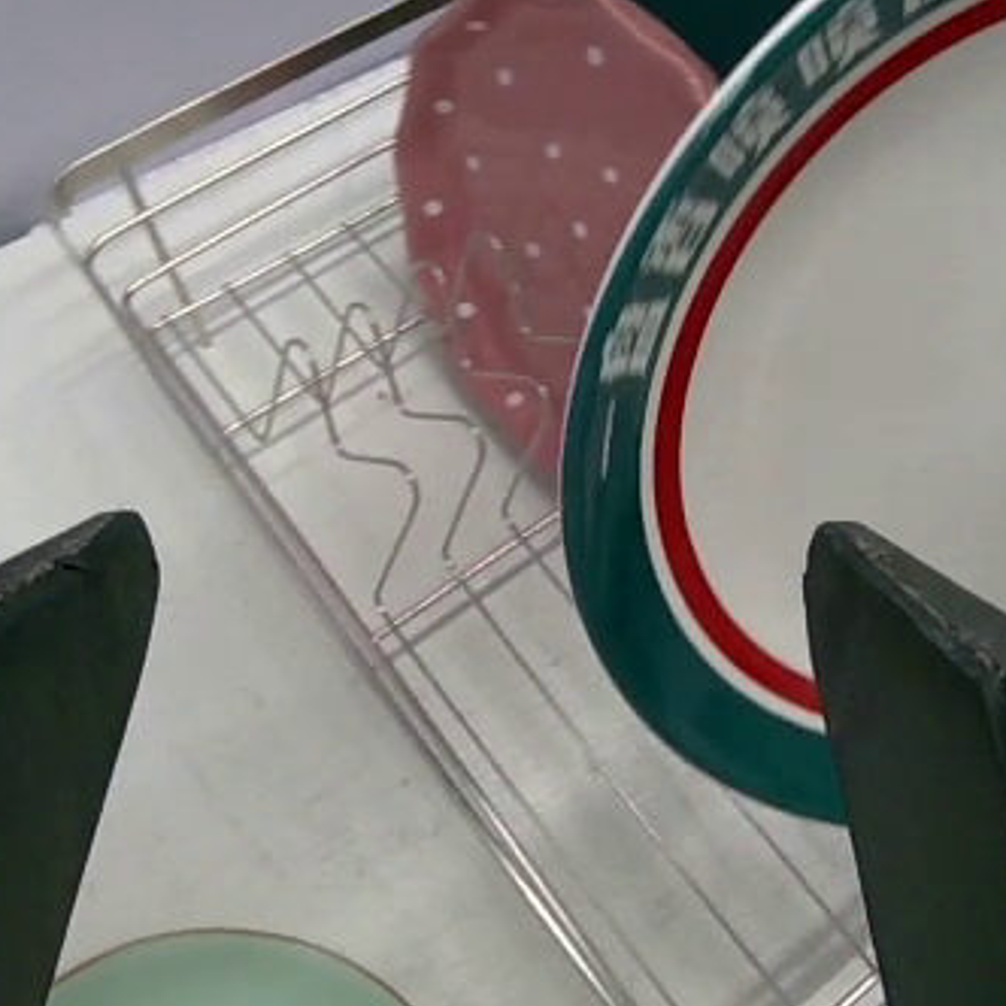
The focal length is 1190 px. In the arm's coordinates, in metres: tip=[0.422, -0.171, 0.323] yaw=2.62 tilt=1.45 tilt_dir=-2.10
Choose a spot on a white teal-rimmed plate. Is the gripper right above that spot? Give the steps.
White teal-rimmed plate: pixel (1001, 277)
Going straight down, the gripper lands at: (482, 937)
Offset right in the picture ≈ 0.096 m
Offset up in the picture ≈ 0.074 m
Picture right, in the arm's axes = (cos(yaw), sin(yaw)) = (cos(2.62), sin(2.62)) = (-0.867, 0.498)
Picture up, in the arm's axes = (-sin(yaw), cos(yaw)) = (-0.498, -0.867)
Move = offset right * picture right + offset up * picture up = 0.096 * (-0.867, 0.498) + 0.074 * (-0.498, -0.867) = (-0.120, -0.016) m
Goal = tip + move = (0.422, -0.171) + (-0.120, -0.016) = (0.302, -0.187) m
Distance to move = sqrt((-0.120)^2 + (-0.016)^2) = 0.121 m
Lined up (within 0.02 m)? 0.121 >= 0.02, so no
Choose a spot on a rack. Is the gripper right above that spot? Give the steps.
Rack: pixel (246, 262)
Going straight down, the gripper lands at: (482, 937)
Offset right in the picture ≈ -0.114 m
Offset up in the picture ≈ 0.287 m
Picture right, in the arm's axes = (cos(yaw), sin(yaw)) = (cos(2.62), sin(2.62)) = (-0.867, 0.498)
Picture up, in the arm's axes = (-sin(yaw), cos(yaw)) = (-0.498, -0.867)
Move = offset right * picture right + offset up * picture up = -0.114 * (-0.867, 0.498) + 0.287 * (-0.498, -0.867) = (-0.044, -0.306) m
Goal = tip + move = (0.422, -0.171) + (-0.044, -0.306) = (0.378, -0.477) m
Distance to move = sqrt((-0.044)^2 + (-0.306)^2) = 0.309 m
Lined up (within 0.02 m)? 0.309 >= 0.02, so no
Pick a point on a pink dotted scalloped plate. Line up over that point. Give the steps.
Pink dotted scalloped plate: pixel (549, 98)
Going straight down, the gripper lands at: (482, 937)
Offset right in the picture ≈ 0.019 m
Offset up in the picture ≈ 0.245 m
Picture right, in the arm's axes = (cos(yaw), sin(yaw)) = (cos(2.62), sin(2.62)) = (-0.867, 0.498)
Picture up, in the arm's axes = (-sin(yaw), cos(yaw)) = (-0.498, -0.867)
Move = offset right * picture right + offset up * picture up = 0.019 * (-0.867, 0.498) + 0.245 * (-0.498, -0.867) = (-0.138, -0.203) m
Goal = tip + move = (0.422, -0.171) + (-0.138, -0.203) = (0.284, -0.374) m
Distance to move = sqrt((-0.138)^2 + (-0.203)^2) = 0.245 m
Lined up already (within 0.02 m)? 0.245 >= 0.02, so no
